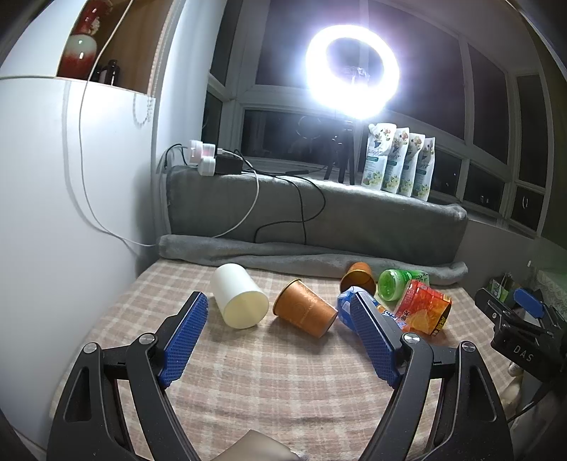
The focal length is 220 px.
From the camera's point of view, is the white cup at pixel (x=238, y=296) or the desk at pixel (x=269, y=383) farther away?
the white cup
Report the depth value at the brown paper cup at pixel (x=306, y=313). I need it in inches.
11.9 inches
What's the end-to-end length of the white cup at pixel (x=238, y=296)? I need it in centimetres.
11.1 centimetres
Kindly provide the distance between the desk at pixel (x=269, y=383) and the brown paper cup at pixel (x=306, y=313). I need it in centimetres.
11.5 centimetres
